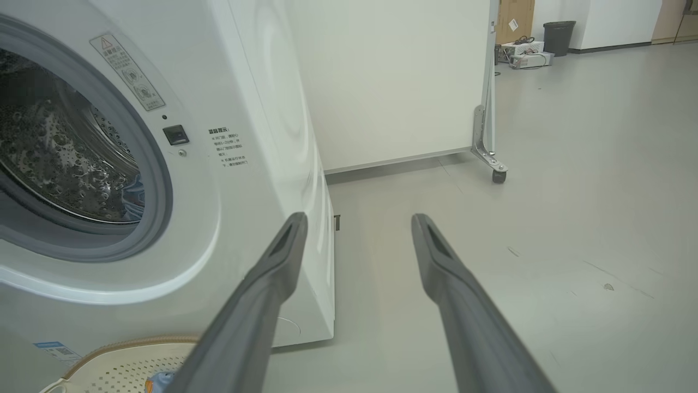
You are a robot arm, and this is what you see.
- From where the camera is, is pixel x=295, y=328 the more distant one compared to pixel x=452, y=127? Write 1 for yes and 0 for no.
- 0
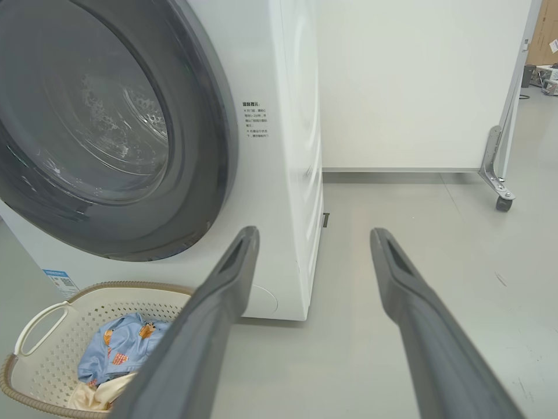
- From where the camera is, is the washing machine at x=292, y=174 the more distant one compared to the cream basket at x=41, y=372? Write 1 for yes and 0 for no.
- 0
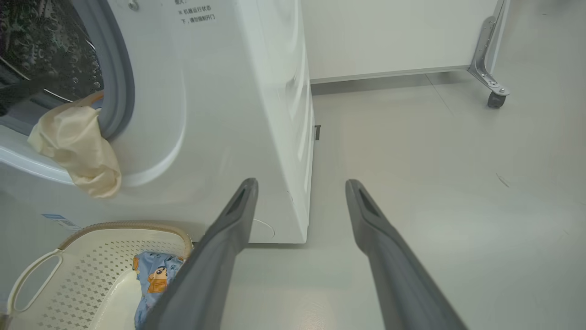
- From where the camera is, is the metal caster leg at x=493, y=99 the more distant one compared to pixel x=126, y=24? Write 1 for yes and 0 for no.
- 1
